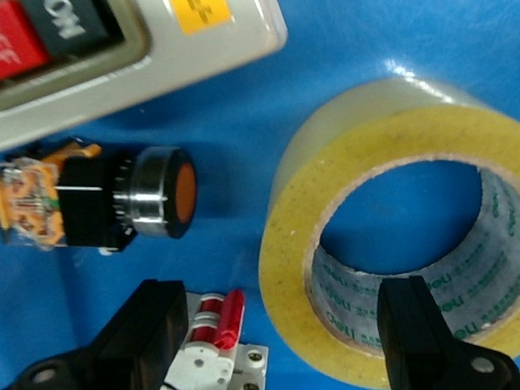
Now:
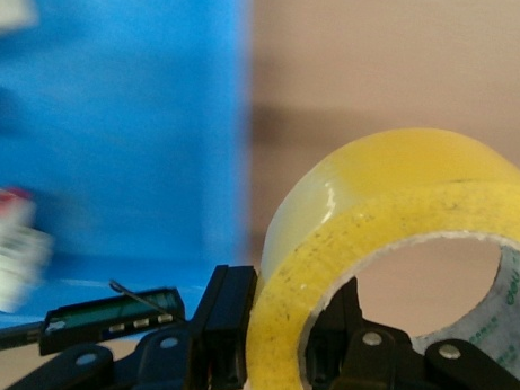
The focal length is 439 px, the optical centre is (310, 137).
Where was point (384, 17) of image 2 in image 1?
out of view
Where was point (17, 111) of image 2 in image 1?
[243, 181]
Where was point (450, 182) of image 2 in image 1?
moved
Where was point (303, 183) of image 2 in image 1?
moved
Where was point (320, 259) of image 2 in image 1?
moved
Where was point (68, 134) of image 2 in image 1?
hidden
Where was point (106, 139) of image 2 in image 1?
[379, 213]
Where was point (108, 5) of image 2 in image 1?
[411, 5]
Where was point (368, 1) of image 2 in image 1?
out of view
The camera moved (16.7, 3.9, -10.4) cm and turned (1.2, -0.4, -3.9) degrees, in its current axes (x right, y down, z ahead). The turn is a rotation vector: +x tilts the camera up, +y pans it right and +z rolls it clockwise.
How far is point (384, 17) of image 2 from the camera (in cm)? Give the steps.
In image 1: out of view, so can't triangulate
Depth ≈ 27.3 cm
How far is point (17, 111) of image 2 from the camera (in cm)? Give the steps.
In image 1: (243, 181)
Lens distortion: small
Corrected for the turn = (243, 181) rotated by (-1.2, 0.4, 3.9) degrees = (243, 186)
Disparity in x = 243 − 17 = 226 px
Pixels from centre = 243 − 310 = -67 px
Depth = (focal length × move right − pixels from centre × move ahead) / disparity = (439 × 16.7 − (-67) × (-10.4)) / 226 = (7331.3 − 696.8) / 226 = 6634.5 / 226 = 29.4 cm
